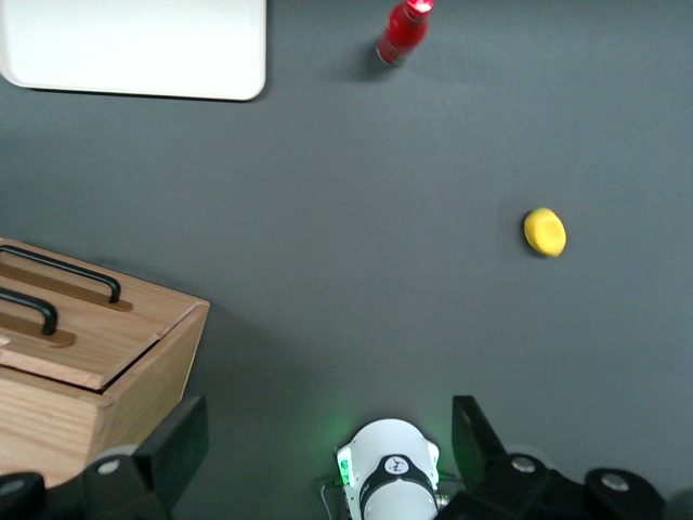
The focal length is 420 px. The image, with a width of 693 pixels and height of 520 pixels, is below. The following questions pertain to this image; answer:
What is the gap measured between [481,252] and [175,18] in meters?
0.600

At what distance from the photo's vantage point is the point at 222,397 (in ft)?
2.409

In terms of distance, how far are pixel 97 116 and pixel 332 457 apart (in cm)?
69.9

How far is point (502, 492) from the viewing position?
87mm

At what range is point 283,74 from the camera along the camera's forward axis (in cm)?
63.5

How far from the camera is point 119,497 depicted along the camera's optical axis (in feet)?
0.290

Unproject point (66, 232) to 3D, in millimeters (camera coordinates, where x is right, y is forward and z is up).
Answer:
(-454, 659, 45)

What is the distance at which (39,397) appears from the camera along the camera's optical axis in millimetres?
363

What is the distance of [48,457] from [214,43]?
1.850ft

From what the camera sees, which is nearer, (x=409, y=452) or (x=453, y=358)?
(x=409, y=452)

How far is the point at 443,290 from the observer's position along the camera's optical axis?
2.374ft

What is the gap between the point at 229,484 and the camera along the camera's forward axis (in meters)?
0.770

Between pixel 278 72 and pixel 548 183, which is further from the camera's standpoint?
pixel 548 183

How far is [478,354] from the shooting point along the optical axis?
2.471 feet

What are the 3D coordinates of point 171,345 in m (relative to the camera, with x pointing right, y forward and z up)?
(-0.230, 0.532, -0.108)

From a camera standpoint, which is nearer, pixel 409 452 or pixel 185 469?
pixel 185 469

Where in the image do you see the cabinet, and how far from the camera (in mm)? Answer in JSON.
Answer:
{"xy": [87, 347], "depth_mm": 428}

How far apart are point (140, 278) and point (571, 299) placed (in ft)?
2.442
